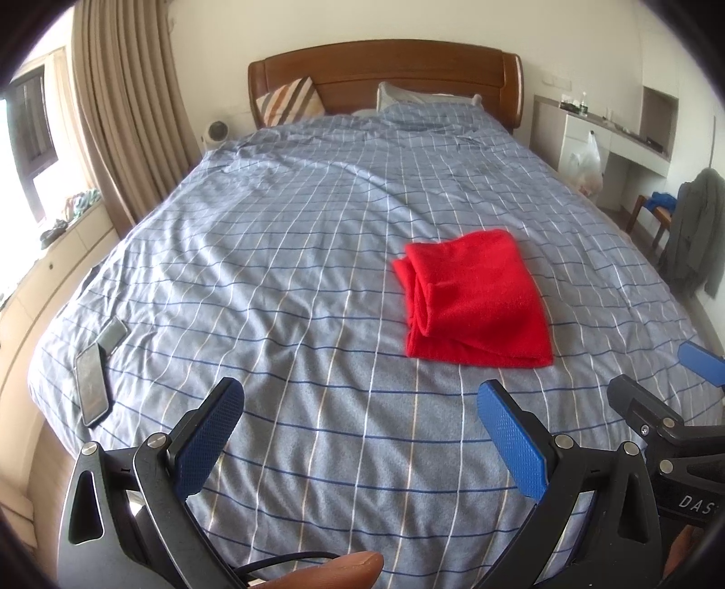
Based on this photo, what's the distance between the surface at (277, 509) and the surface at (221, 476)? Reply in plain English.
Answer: About 7.1 cm.
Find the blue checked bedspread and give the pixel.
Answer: (272, 254)
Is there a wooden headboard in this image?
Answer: yes
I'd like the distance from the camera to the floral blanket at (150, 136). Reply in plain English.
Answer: I don't see the floral blanket anywhere in the frame.
